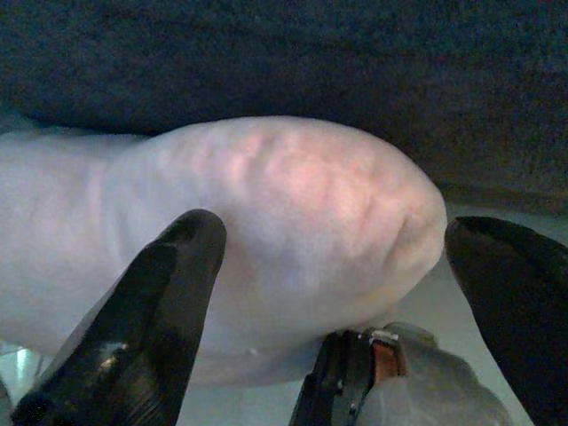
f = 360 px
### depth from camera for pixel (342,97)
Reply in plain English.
In camera coordinates, pixel (342,97) has a depth of 123 mm.

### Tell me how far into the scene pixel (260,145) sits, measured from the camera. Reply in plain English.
The distance from the camera to pixel (260,145) comes out to 114 mm.

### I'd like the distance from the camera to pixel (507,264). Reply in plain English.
Seen from the camera, pixel (507,264) lies at a depth of 76 mm.

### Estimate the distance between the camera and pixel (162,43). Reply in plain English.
In this image, the depth of pixel (162,43) is roughly 117 mm.

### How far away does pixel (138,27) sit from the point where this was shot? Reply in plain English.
From the viewpoint of this photo, pixel (138,27) is 113 mm away.

